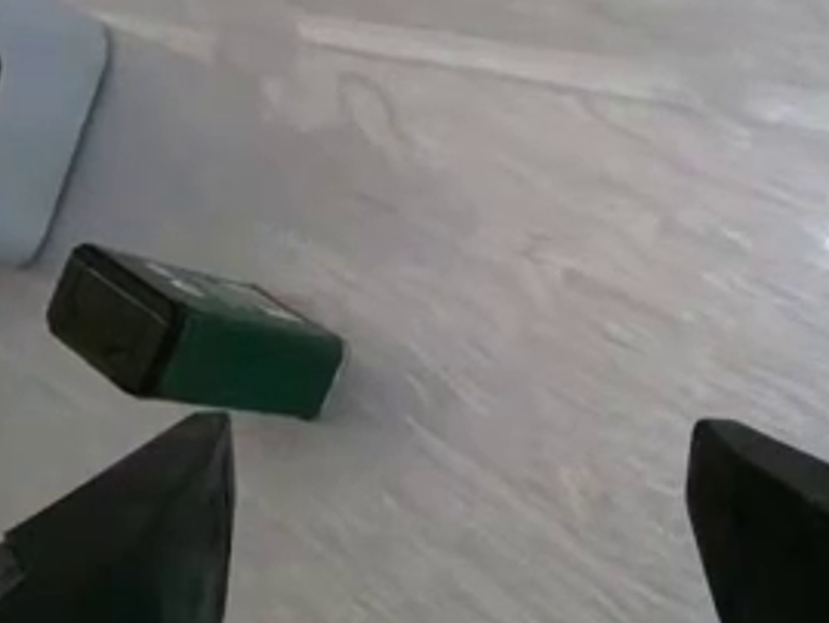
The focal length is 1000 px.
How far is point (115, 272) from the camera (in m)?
0.301
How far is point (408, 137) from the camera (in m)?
0.352
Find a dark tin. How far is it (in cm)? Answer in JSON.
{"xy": [195, 331], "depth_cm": 28.9}
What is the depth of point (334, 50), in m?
0.382
